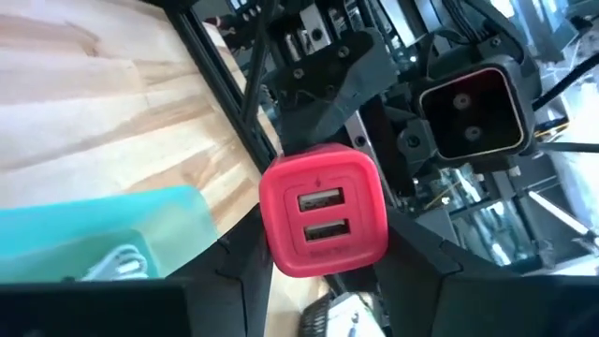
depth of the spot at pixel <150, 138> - 0.333 m
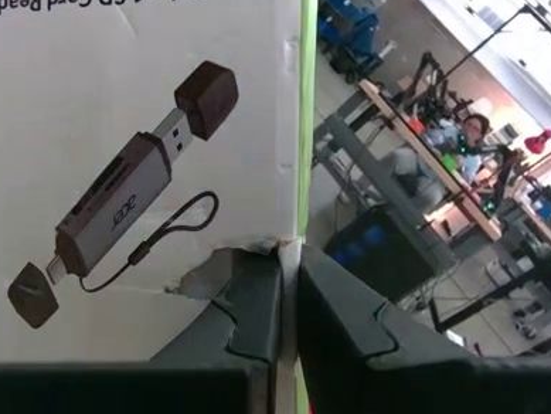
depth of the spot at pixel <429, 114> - 3.298 m
